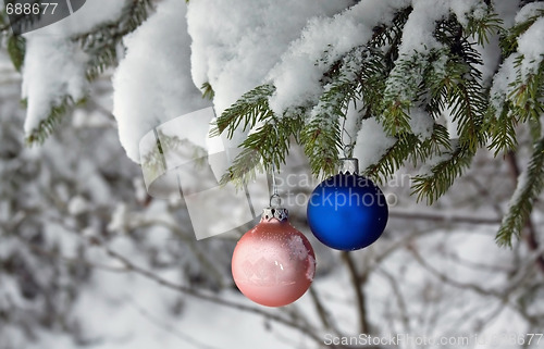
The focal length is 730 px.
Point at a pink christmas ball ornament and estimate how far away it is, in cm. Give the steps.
Position in the image: (273, 261)
Opposite edges: (272, 306), (275, 208)
Span in the image = sqrt((275 - 272)^2 + (306 - 208)^2) = 98 px
Actual span ≈ 7.0 cm
Distance from the camera = focal length * actual span / span in the image = 730 * 7.0 / 98 = 52.1 cm
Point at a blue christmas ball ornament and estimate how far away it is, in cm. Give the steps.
Position in the image: (347, 210)
Opposite edges: (345, 250), (350, 159)
Span in the image = sqrt((350 - 345)^2 + (250 - 159)^2) = 91 px
Actual span ≈ 6.3 cm
Distance from the camera = focal length * actual span / span in the image = 730 * 6.3 / 91 = 50.5 cm
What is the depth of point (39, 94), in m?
0.627
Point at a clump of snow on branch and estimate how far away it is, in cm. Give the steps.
Position in the image: (51, 76)
Opposite edges: (28, 134), (64, 38)
Span in the image = sqrt((64 - 28)^2 + (134 - 38)^2) = 103 px
Actual span ≈ 9.0 cm
Distance from the camera = focal length * actual span / span in the image = 730 * 9.0 / 103 = 63.8 cm
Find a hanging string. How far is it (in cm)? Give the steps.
Position in the image: (274, 191)
Opposite edges: (272, 163), (275, 207)
Span in the image = sqrt((275 - 272)^2 + (207 - 163)^2) = 44 px
Actual span ≈ 3.4 cm
Distance from the camera = focal length * actual span / span in the image = 730 * 3.4 / 44 = 56.4 cm
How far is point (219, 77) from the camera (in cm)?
53.6
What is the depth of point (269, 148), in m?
0.473
